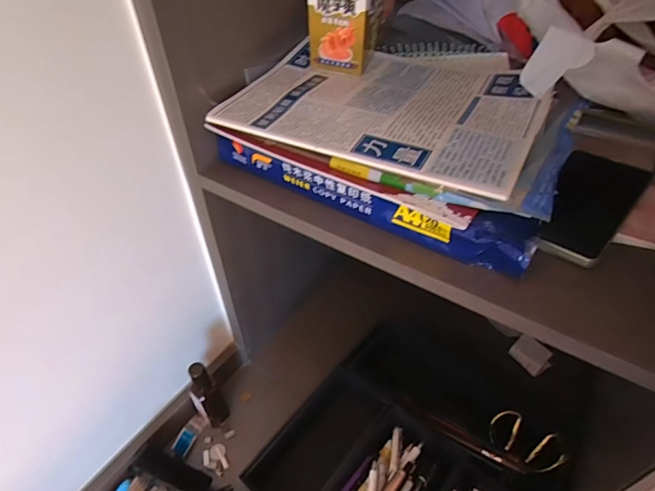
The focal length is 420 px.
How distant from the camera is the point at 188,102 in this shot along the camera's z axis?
0.41 metres

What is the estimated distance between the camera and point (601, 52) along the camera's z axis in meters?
0.33

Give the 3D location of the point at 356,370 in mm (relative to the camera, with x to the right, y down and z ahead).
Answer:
(43, 183, 608)

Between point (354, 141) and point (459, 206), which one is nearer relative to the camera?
point (459, 206)

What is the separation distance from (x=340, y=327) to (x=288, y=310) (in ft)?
0.33

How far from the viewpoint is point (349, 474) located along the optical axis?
21.42 inches

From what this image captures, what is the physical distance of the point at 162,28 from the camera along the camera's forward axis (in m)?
0.36

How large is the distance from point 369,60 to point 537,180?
26.0cm

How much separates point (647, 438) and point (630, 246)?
225 mm

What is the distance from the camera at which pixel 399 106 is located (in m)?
0.41

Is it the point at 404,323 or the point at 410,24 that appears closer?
the point at 410,24

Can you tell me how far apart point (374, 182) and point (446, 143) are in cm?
7.0

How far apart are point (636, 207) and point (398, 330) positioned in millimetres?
365

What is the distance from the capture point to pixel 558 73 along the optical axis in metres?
0.35

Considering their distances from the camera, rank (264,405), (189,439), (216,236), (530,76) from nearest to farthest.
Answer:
(530,76) → (216,236) → (189,439) → (264,405)

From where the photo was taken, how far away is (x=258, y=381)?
0.70m

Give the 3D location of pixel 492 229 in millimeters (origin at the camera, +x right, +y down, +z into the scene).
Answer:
(130, -13, 332)

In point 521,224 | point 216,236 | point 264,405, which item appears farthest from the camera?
point 264,405

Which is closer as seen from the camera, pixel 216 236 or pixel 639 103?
pixel 639 103

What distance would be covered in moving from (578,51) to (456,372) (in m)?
0.45

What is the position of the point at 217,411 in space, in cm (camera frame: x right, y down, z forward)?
(-16.7, 25.0, 62.4)

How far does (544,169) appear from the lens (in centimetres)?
33.8

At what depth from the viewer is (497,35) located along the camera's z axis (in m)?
0.51
